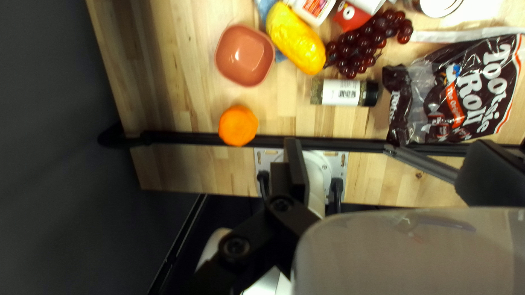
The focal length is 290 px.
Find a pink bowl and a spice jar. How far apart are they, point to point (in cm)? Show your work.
Pink bowl: pixel (245, 51), depth: about 49.0 cm
Spice jar: pixel (334, 92), depth: about 46.6 cm
Gap in the image plane: about 16.3 cm
Depth gap = 49.0 - 46.6 = 2.4 cm
Straight-line distance = sqrt(gap in the image plane^2 + depth gap^2) = sqrt(16.3^2 + 2.4^2) = 16.5 cm
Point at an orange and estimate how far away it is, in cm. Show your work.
Location: (238, 122)
Edges: (232, 145), (243, 106)
Size in pixels = sqrt((243 - 232)^2 + (145 - 106)^2) = 41 px
Actual size: about 7.3 cm
Distance from the camera = focal length * actual size / size in pixels = 290 * 7.3 / 41 = 51.6 cm
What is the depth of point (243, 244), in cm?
9.2
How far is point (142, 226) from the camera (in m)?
0.75
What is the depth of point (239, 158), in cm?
61.3
